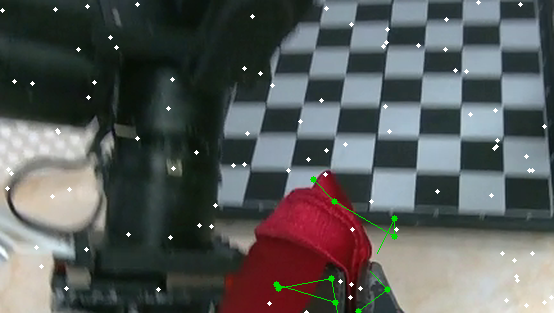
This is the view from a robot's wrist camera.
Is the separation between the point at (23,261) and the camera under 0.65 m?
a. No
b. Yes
b.
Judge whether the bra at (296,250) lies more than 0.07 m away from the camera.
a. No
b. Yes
b.
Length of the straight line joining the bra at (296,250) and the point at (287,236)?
0.004 m
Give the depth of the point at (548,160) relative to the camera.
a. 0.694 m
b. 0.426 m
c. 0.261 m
b.
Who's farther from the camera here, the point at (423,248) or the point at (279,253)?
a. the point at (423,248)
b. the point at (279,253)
a.
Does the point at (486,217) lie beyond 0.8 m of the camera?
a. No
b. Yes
a.
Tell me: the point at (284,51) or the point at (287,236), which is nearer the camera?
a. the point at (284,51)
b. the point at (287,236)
b.
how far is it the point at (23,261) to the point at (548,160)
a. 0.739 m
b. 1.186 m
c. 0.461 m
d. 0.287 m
c.
